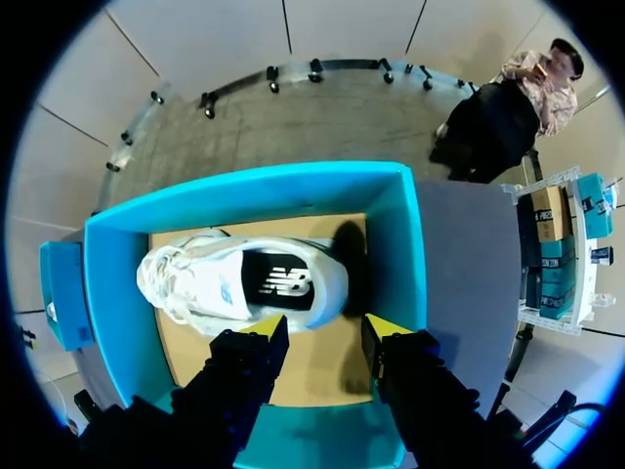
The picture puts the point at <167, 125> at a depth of one hundred eleven centimetres.
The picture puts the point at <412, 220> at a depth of twelve centimetres.
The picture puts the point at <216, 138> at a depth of one hundred eight centimetres.
